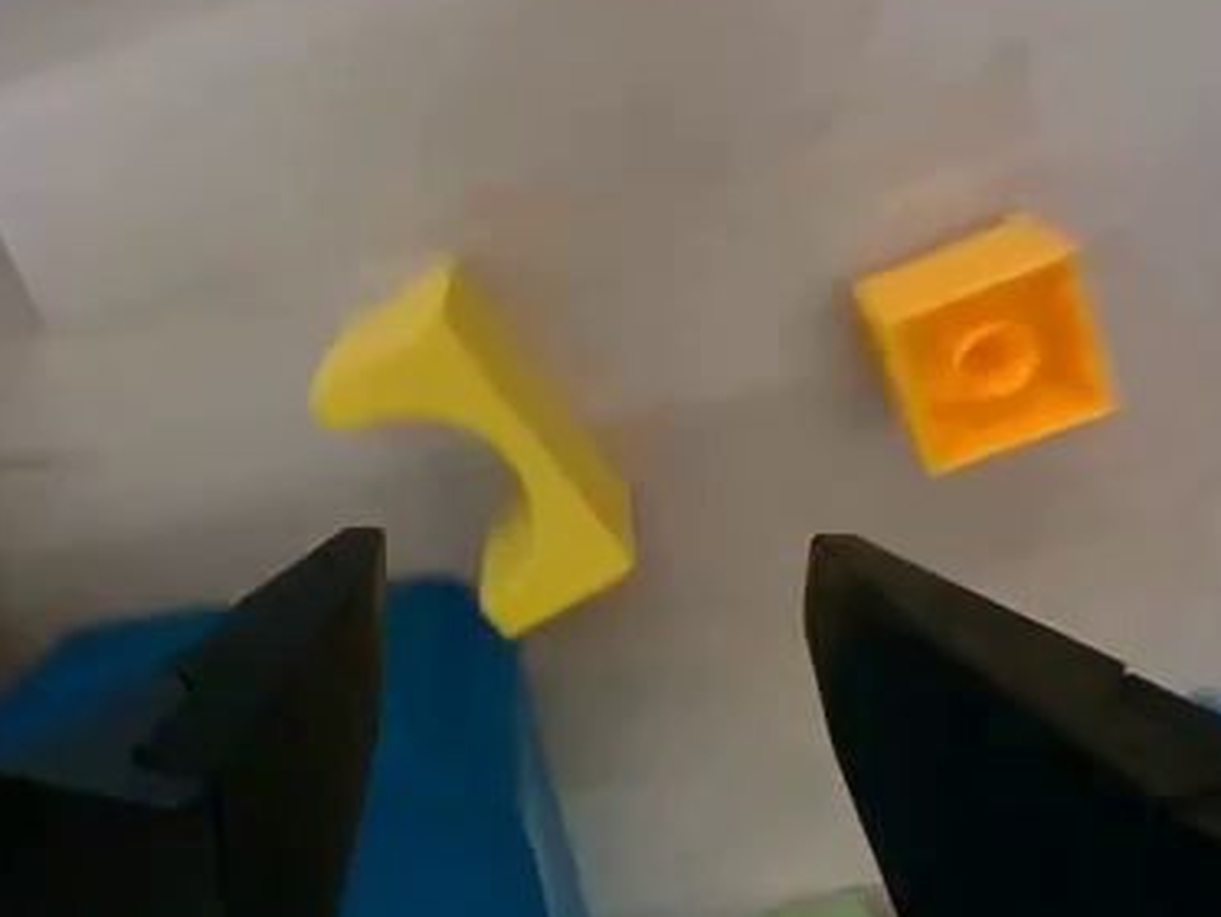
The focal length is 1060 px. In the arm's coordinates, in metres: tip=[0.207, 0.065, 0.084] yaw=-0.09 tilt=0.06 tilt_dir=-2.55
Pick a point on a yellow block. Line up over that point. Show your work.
Yellow block: pixel (423, 361)
Spot straight below the gripper: (555, 301)
Offset right in the image: about -0.022 m
Offset up in the image: about -0.003 m
Image right, in the arm's axes = (cos(yaw), sin(yaw)) = (cos(-0.09), sin(-0.09)) = (0.996, -0.090)
Image up, in the arm's axes = (-sin(yaw), cos(yaw)) = (0.090, 0.996)
Move = offset right * image right + offset up * image up = -0.022 * (0.996, -0.090) + (-0.003) * (0.090, 0.996) = (-0.022, -0.001) m
Goal = tip + move = (0.207, 0.065) + (-0.022, -0.001) = (0.185, 0.064) m
Distance to move = sqrt((-0.022)^2 + (-0.001)^2) = 0.022 m
Lined up already (within 0.02 m)? 0.022 >= 0.02, so no
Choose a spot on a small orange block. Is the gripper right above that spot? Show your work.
Small orange block: pixel (977, 312)
Spot straight below the gripper: (555, 301)
Offset right in the image: about 0.070 m
Offset up in the image: about 0.005 m
Image right, in the arm's axes = (cos(yaw), sin(yaw)) = (cos(-0.09), sin(-0.09)) = (0.996, -0.090)
Image up, in the arm's axes = (-sin(yaw), cos(yaw)) = (0.090, 0.996)
Move = offset right * image right + offset up * image up = 0.070 * (0.996, -0.090) + 0.005 * (0.090, 0.996) = (0.070, -0.001) m
Goal = tip + move = (0.207, 0.065) + (0.070, -0.001) = (0.277, 0.064) m
Distance to move = sqrt(0.070^2 + (-0.001)^2) = 0.070 m
Lined up (within 0.02 m)? 0.070 >= 0.02, so no
